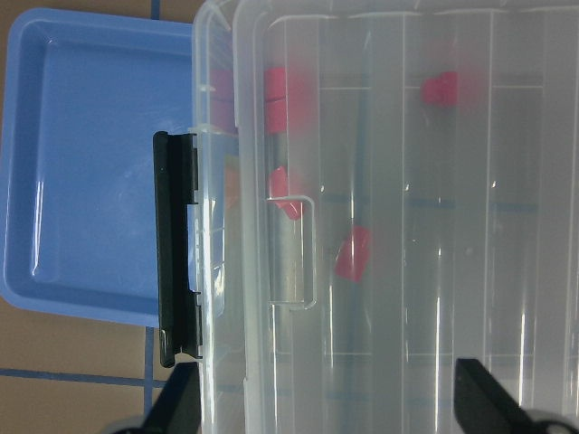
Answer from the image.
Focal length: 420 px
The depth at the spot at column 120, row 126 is 47.8 cm.
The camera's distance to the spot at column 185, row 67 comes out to 46.8 cm.
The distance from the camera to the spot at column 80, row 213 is 48.9 cm.
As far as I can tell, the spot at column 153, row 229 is 48.7 cm from the camera.
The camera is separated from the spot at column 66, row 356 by 50.8 cm.
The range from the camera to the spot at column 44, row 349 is 50.8 cm.
